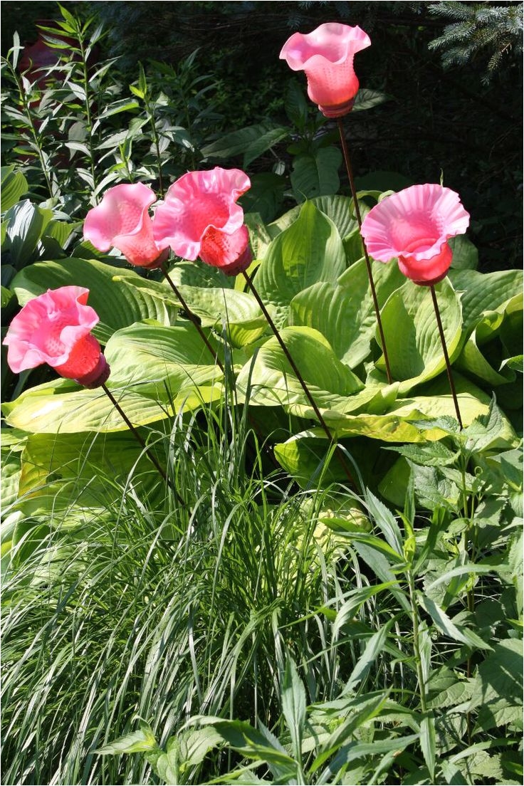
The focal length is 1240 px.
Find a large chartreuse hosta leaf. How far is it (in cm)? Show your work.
Position in the image: (100, 292)
Edge pixels: (21, 271), (174, 315)
Apparent span = √((174 − 21)² + (315 − 271)²) = 159 px
Physical span ≈ 38.1 cm
Depth = focal length × physical span ÷ apparent span = 1240 × 38.1 ÷ 159 = 297.1 cm
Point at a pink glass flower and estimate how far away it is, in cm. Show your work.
Position in the image: (206, 219)
Edge pixels: (188, 172), (228, 275)
Apparent span = √((228 − 188)² + (275 − 172)²) = 110 px
Physical span ≈ 18.8 cm
Depth = focal length × physical span ÷ apparent span = 1240 × 18.8 ÷ 110 = 211.9 cm
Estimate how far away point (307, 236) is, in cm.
283.6
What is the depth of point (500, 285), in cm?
276.2
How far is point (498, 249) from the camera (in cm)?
375.2
